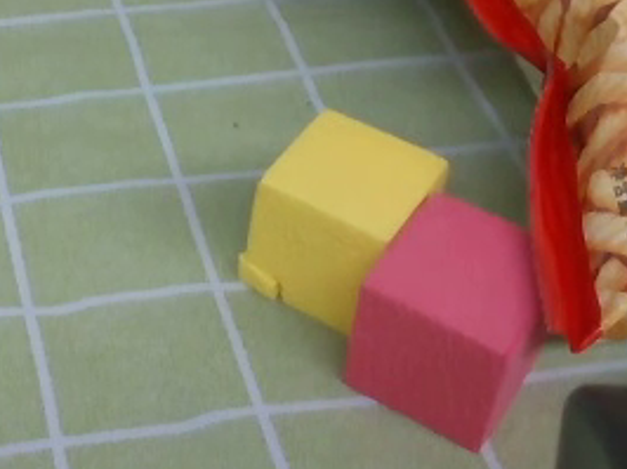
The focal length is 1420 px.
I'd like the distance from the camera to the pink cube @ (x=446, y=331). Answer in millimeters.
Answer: approx. 318 mm
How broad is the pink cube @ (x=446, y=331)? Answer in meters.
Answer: approx. 0.040 m
